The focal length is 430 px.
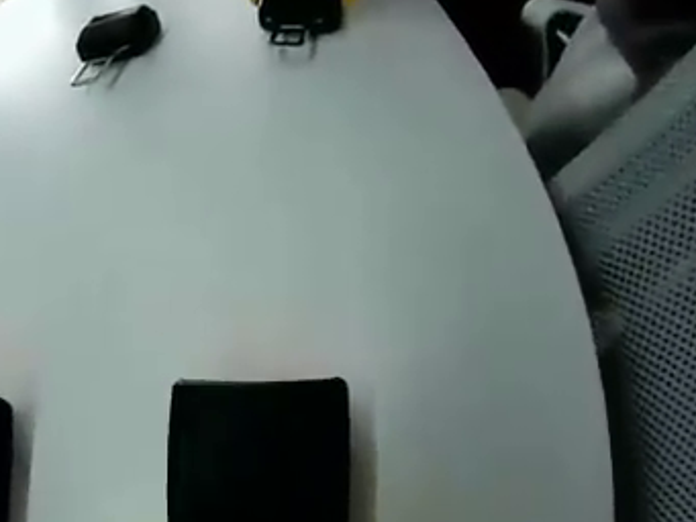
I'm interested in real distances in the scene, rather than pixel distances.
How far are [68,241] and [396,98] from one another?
0.18 metres

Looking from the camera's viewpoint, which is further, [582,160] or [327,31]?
[327,31]

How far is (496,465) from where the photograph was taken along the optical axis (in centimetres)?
13.0

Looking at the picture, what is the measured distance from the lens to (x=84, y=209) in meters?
0.18

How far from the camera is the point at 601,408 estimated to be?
0.469 feet

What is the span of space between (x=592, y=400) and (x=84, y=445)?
0.632 ft

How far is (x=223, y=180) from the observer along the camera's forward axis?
18.5 centimetres

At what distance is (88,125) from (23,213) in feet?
0.21

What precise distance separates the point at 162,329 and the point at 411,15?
27.1 cm

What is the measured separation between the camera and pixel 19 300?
0.494ft

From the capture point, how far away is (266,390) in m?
0.10

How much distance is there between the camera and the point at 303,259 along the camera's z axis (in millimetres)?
165

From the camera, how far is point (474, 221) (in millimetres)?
181

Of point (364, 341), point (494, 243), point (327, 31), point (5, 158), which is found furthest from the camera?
point (327, 31)

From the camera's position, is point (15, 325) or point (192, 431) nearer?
point (192, 431)

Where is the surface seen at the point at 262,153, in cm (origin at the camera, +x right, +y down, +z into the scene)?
(-3.7, -5.0, 19.4)

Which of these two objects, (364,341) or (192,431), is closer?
(192,431)

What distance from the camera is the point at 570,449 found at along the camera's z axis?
13.4cm

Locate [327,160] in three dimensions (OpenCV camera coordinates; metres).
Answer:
(-0.008, -0.046, 0.193)

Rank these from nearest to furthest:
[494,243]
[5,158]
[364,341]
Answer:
1. [364,341]
2. [494,243]
3. [5,158]

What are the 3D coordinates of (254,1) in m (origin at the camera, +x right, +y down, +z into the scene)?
(-0.052, -0.185, 0.259)
